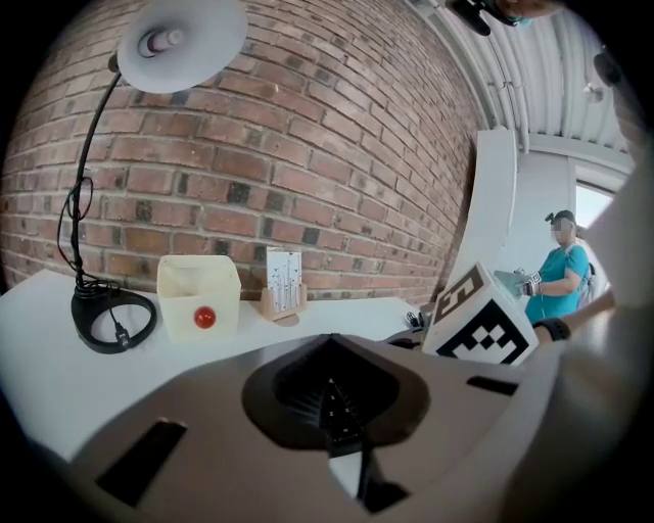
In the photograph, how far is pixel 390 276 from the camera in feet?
1.932

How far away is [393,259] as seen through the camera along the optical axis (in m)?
0.566

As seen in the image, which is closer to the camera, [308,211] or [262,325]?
[262,325]

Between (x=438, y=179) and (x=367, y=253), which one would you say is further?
(x=438, y=179)

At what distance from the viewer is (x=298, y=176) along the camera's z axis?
311mm

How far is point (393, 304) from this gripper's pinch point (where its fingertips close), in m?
0.481

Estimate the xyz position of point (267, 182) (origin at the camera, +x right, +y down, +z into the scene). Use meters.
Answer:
(-0.123, -0.162, 0.285)

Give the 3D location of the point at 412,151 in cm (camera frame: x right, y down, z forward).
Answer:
(30.6, -39.4, 44.3)

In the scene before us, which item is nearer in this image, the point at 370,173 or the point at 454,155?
the point at 370,173

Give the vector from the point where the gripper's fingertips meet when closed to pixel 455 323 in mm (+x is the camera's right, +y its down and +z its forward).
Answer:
(73, -14, -33)

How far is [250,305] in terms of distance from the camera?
31.0cm

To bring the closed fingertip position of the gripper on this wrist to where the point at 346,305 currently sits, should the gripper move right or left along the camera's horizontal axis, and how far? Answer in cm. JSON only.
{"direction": "right", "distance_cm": 4.9}

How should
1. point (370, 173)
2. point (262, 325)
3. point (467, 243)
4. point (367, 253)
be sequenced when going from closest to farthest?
point (262, 325) → point (370, 173) → point (367, 253) → point (467, 243)

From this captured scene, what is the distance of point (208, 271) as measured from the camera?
0.213m

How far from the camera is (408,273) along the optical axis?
65.2 centimetres

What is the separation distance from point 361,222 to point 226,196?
344mm

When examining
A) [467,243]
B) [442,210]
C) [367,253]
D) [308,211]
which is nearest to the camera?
[308,211]

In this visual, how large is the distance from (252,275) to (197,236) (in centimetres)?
14.3

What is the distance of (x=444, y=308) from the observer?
106 mm

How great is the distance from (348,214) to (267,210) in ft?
0.693

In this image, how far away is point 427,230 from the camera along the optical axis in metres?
0.634

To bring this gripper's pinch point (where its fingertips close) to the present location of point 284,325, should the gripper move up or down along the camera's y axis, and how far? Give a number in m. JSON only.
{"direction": "down", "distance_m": 0.073}

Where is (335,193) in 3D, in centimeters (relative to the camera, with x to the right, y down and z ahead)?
(2.2, -16.9, 36.6)

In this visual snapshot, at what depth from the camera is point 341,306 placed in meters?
0.422

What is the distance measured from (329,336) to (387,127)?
0.565 m

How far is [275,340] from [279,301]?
0.084 meters

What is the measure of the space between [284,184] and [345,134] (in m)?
0.208
